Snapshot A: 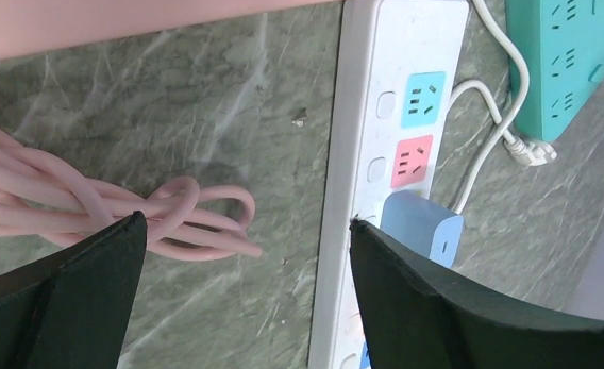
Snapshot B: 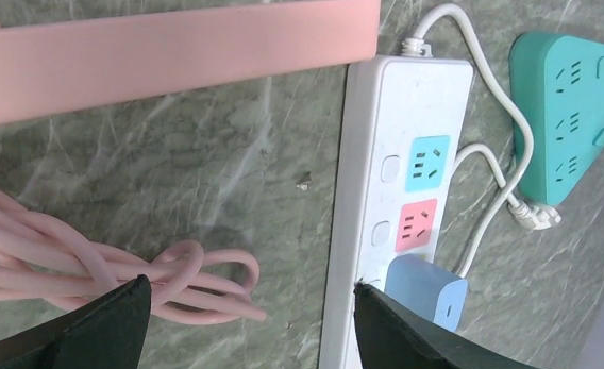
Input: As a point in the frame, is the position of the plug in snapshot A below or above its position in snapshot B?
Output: above
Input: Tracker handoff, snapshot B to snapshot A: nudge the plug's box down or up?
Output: up
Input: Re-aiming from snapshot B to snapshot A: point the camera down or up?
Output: down
